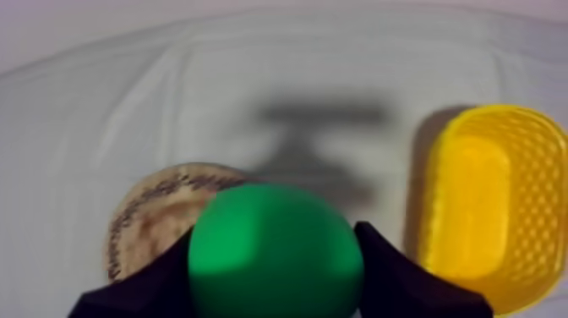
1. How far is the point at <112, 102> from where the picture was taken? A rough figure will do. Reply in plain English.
Looks like 44 cm.
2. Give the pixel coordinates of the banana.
I can't answer that: there isn't a banana in the photo.
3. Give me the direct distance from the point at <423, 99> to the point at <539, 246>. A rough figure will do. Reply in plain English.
The distance is about 25 cm.
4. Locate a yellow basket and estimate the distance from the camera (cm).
<486, 203>, 38 cm
